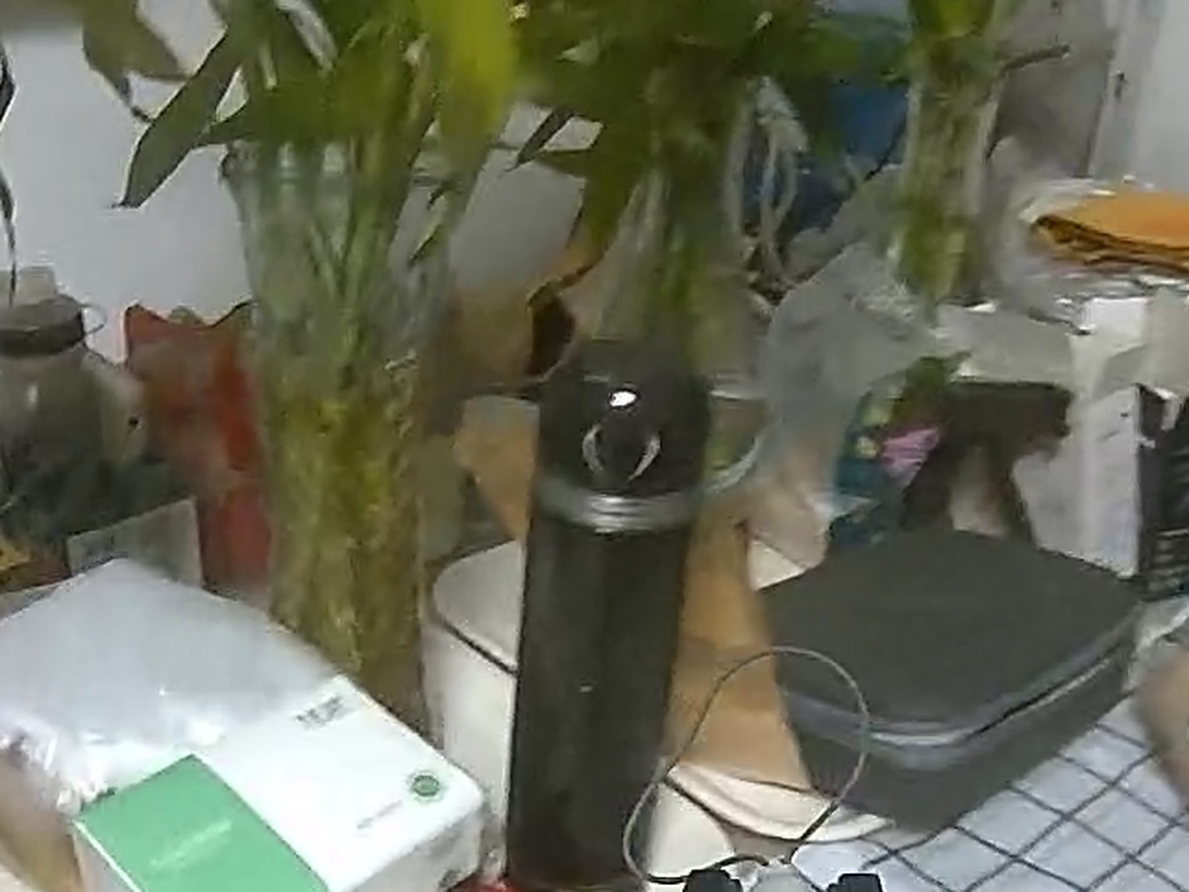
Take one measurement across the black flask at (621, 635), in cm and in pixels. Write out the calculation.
Actual span ≈ 6.0 cm
Endpoints: (521, 627), (677, 641)
Apparent span = √((677 - 521)² + (641 - 627)²) = 157 px
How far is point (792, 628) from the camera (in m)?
0.672
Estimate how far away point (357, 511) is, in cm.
56.1
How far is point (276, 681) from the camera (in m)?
0.531
